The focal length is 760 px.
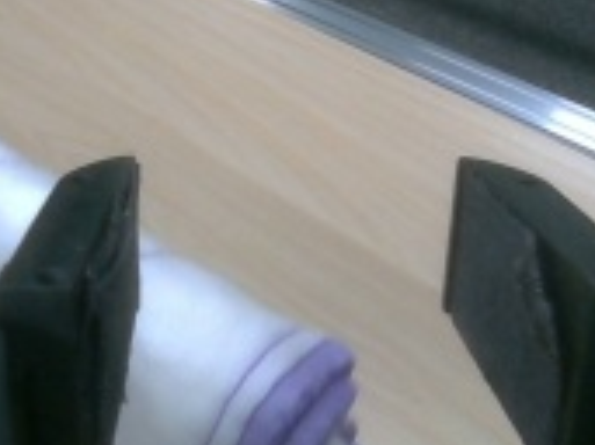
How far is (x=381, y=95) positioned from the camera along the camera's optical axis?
1.467 feet

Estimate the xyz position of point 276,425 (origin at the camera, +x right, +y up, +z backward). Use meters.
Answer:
(-0.004, -0.036, -0.139)

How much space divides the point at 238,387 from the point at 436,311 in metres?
0.240

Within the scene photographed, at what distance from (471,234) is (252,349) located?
5.8 centimetres

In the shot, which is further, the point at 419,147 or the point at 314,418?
the point at 419,147

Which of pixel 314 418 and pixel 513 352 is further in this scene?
pixel 314 418

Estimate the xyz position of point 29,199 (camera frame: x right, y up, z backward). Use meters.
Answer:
(-0.058, 0.005, -0.160)

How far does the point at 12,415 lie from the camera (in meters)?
0.062

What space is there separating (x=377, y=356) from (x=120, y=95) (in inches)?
8.69

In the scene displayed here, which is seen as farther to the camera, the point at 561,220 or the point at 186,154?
the point at 186,154

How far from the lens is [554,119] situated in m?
1.229

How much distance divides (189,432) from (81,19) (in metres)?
0.411

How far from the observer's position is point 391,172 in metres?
0.415

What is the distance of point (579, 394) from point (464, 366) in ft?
0.926

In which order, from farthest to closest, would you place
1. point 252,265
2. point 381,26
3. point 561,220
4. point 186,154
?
point 381,26 → point 186,154 → point 252,265 → point 561,220

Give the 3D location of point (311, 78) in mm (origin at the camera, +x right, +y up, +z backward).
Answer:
(8, 88, -457)

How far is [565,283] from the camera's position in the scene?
7.8 cm

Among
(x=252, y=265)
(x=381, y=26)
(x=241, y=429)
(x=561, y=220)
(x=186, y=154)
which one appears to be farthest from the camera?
(x=381, y=26)

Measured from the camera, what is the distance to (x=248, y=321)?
147mm

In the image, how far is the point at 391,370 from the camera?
0.351 metres

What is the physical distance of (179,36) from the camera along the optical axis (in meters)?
0.479

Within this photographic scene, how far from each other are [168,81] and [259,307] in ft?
1.079

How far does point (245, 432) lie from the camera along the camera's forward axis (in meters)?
0.140
